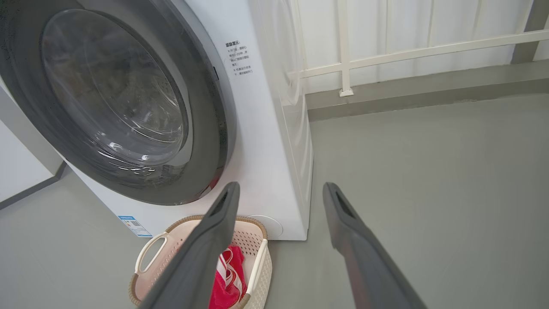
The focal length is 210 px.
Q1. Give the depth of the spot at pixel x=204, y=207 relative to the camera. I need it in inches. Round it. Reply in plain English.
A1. In camera coordinates, the spot at pixel x=204, y=207 has a depth of 22 in.

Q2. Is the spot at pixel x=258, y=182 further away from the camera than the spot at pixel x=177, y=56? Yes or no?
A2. Yes

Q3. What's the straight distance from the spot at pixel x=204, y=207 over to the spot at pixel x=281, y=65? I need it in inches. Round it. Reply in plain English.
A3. The real-world distance between the spot at pixel x=204, y=207 and the spot at pixel x=281, y=65 is approximately 15 in.

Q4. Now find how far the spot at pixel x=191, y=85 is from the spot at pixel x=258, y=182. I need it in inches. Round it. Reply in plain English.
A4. Between the spot at pixel x=258, y=182 and the spot at pixel x=191, y=85, the distance is 9 in.

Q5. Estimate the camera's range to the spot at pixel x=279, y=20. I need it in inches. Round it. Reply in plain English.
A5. The spot at pixel x=279, y=20 lies at roughly 17 in from the camera.

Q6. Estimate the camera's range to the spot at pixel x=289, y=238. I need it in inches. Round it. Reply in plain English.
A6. The distance between the lens and the spot at pixel x=289, y=238 is 23 in.

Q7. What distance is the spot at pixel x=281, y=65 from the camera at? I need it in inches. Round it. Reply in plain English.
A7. Looking through the camera, the spot at pixel x=281, y=65 is about 16 in away.

